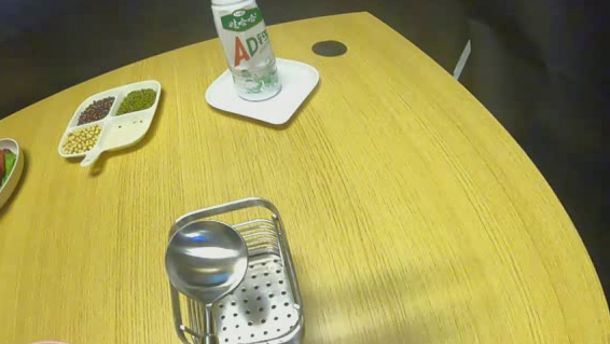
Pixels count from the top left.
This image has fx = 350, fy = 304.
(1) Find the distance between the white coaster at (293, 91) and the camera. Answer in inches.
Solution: approx. 17.9 inches
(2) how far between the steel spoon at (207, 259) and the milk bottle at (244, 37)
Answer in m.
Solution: approx. 0.325 metres
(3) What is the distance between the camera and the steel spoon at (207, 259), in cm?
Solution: approx. 14.6 centimetres
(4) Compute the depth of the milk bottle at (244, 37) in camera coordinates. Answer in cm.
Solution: approx. 38.0 centimetres
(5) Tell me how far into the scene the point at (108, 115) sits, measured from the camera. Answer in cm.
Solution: approx. 46.9 centimetres
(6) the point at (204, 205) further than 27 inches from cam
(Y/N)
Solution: N
